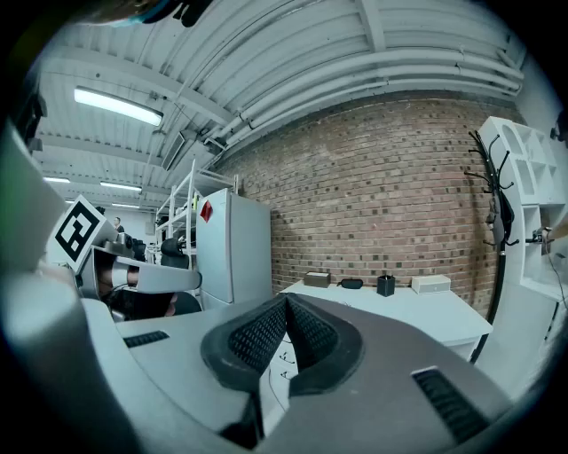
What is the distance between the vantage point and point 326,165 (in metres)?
1.15

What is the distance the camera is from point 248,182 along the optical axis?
1668 mm

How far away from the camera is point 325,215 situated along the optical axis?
1.14 m

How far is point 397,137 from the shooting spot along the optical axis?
815 mm

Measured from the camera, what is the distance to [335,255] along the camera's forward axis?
1.07 meters

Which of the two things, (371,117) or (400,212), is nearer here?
(400,212)

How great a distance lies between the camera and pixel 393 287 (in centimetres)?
69.2

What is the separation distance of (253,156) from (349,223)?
1.48 meters

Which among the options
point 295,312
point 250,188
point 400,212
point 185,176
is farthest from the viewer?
point 185,176

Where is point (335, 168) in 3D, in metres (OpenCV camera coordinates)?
(0.439, -0.535, 1.104)

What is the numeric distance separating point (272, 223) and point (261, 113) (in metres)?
1.28

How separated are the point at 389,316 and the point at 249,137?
2.34 m

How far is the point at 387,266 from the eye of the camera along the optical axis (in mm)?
854

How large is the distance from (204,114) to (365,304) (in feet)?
7.90

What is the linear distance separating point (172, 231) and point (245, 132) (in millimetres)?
1742

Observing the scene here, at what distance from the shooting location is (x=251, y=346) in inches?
2.49

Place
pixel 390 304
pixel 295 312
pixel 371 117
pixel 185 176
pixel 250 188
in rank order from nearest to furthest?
1. pixel 295 312
2. pixel 390 304
3. pixel 371 117
4. pixel 250 188
5. pixel 185 176

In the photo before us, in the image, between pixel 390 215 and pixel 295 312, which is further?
pixel 390 215

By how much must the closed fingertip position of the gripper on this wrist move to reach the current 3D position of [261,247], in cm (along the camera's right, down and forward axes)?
(-21.9, 13.3, 110.3)

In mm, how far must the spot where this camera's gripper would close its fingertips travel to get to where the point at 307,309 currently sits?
30

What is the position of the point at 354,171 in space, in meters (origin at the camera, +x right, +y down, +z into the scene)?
(0.580, -0.476, 1.015)

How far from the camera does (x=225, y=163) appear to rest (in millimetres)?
2008

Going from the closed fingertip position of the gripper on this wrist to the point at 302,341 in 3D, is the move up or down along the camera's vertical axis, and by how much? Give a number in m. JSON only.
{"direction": "down", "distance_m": 0.031}

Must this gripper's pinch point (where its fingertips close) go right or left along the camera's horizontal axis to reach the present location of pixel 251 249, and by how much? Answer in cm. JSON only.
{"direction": "left", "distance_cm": 28.2}

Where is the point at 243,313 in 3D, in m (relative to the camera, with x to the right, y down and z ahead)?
(-0.026, 0.053, 0.072)

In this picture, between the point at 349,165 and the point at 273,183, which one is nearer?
the point at 349,165

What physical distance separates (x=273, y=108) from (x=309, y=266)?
5.501 feet
